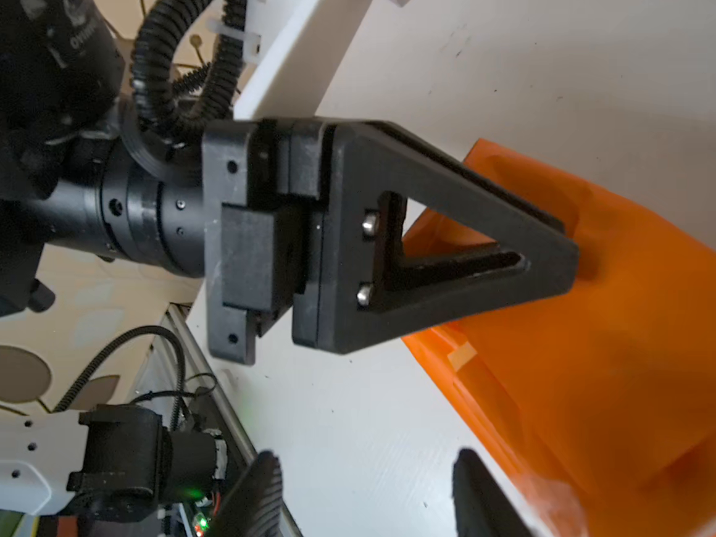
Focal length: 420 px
farther item, the spot at pixel (363, 507) vs the paper near (658, 355): the spot at pixel (363, 507)
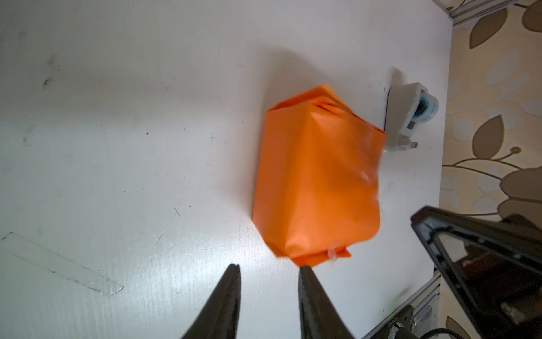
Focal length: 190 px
farther item, the dispenser near (406, 117) vs the spot at pixel (271, 288): the dispenser near (406, 117)
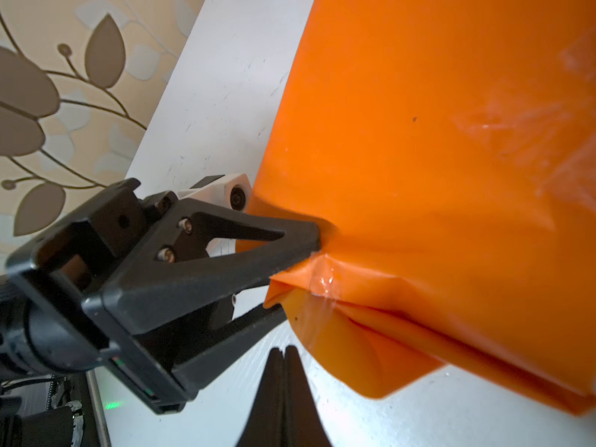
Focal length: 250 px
farther item, the spot at pixel (217, 41) vs the spot at pixel (577, 133): the spot at pixel (217, 41)
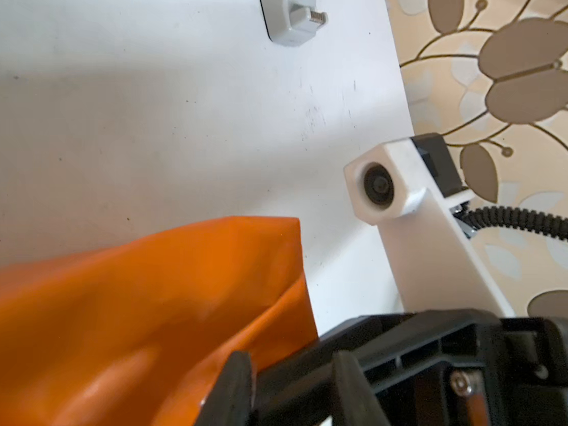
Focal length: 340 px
farther item, the spot at pixel (473, 166) vs the spot at pixel (190, 419): the spot at pixel (473, 166)
